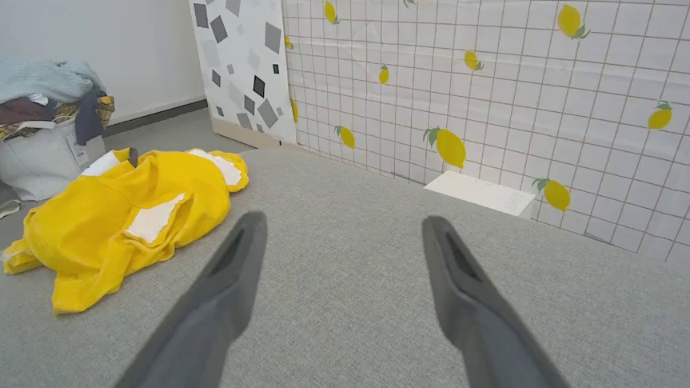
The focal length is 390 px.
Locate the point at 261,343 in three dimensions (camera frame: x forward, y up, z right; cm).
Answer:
(27.0, -10.3, -5.8)

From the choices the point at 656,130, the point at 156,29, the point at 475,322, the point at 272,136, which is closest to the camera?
the point at 475,322

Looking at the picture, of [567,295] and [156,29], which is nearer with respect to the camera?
[567,295]

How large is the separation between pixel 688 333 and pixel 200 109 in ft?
6.881

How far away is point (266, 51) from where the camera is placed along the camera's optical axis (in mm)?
1262

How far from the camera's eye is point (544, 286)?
31.2cm

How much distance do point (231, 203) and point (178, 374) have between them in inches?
15.32

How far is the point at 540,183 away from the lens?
0.871 metres

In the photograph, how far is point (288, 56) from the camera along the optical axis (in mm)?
1214

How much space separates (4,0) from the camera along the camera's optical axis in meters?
1.286

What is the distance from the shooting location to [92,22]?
1530 mm

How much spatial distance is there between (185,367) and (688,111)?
2.817ft

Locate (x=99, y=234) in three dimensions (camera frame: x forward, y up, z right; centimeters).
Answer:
(35.7, -3.8, -23.1)

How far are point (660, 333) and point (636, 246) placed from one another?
63.6cm

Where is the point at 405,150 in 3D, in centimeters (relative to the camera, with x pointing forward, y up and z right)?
(106.8, 11.9, 16.3)

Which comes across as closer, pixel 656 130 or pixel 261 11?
pixel 656 130

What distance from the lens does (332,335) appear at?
272mm

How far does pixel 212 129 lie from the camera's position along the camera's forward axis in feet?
5.762

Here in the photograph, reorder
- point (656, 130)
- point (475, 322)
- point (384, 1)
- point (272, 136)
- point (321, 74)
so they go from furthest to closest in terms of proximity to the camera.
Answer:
point (272, 136)
point (321, 74)
point (384, 1)
point (656, 130)
point (475, 322)

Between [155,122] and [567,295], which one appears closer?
[567,295]

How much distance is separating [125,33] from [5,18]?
1.412 feet

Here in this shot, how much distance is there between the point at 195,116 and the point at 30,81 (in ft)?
2.772

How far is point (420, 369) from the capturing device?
0.247 meters
